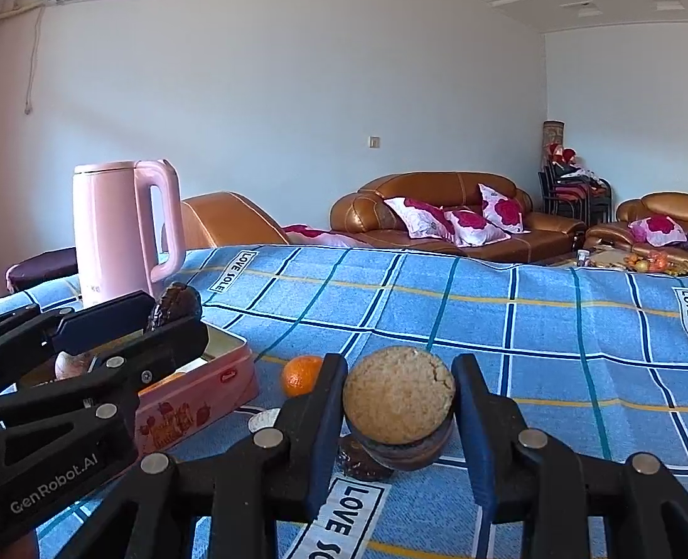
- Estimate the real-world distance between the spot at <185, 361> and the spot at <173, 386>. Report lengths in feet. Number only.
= 0.4
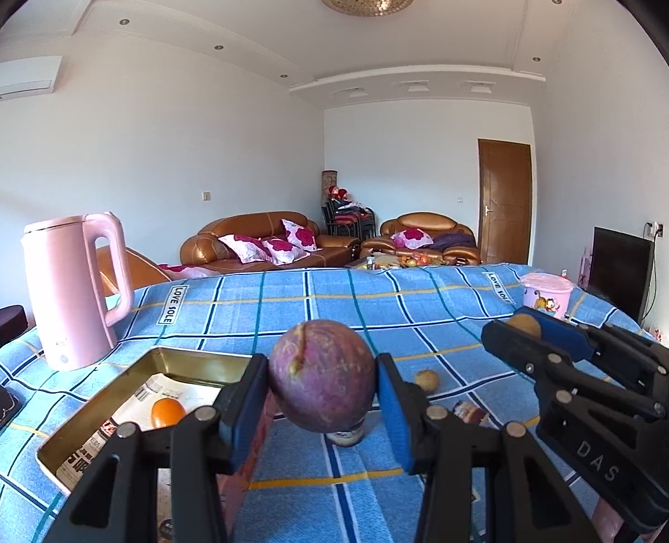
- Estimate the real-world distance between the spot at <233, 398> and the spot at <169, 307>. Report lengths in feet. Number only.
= 1.3
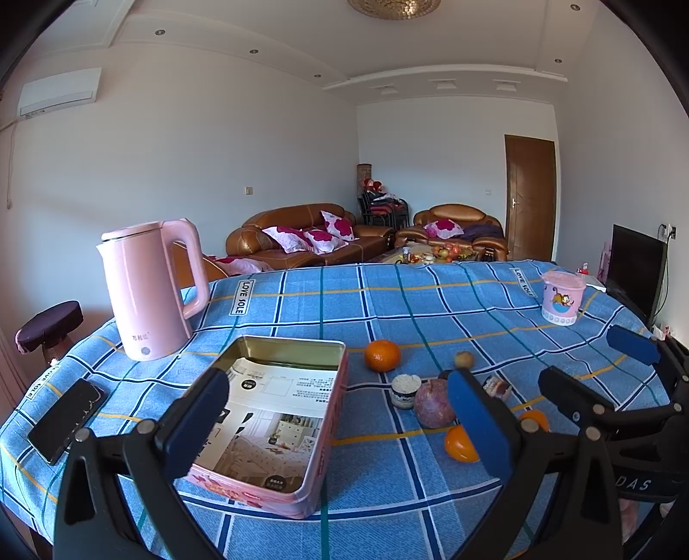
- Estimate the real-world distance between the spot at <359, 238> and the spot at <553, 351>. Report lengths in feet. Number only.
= 10.1
